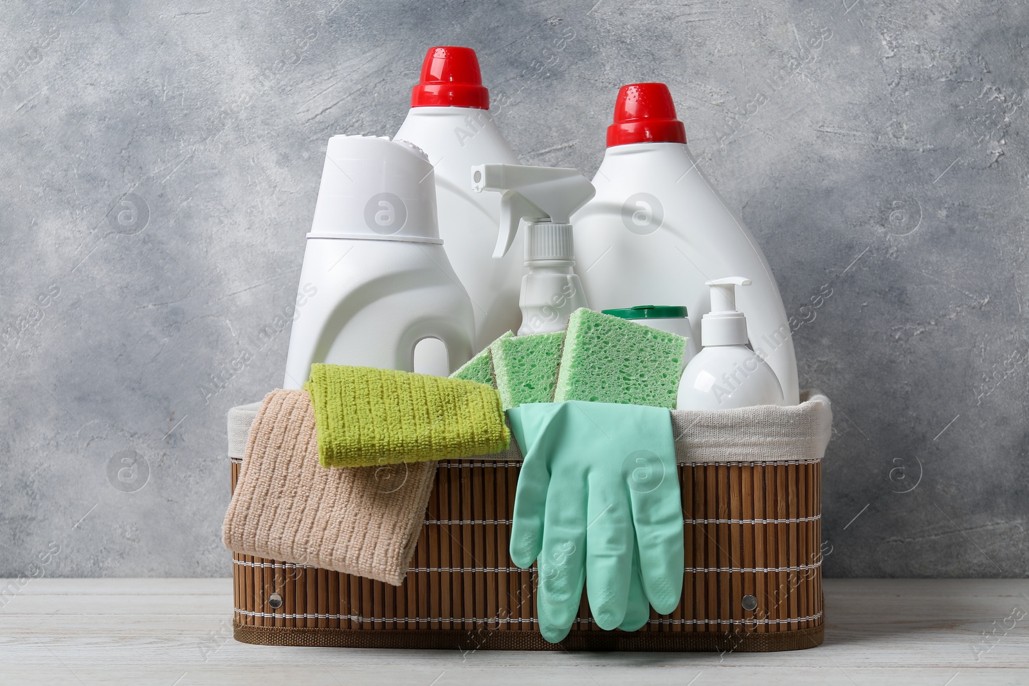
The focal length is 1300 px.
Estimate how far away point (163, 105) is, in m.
1.22
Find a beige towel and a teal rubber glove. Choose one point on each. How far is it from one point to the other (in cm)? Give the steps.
Beige towel: at (321, 501), depth ≈ 86.7 cm
Teal rubber glove: at (598, 511), depth ≈ 86.3 cm
Offset in the image plane ≈ 18.4 cm
Depth offset = 86.7 - 86.3 = 0.4 cm
Distance = √(offset in the image plane² + depth offset²) = √(18.4² + 0.4²) = 18.4 cm
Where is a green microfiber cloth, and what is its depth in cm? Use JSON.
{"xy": [400, 416], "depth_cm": 84.7}
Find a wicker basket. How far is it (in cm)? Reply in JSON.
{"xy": [499, 595], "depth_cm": 89.8}
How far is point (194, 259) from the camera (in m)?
1.22
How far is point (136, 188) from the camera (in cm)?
121.8
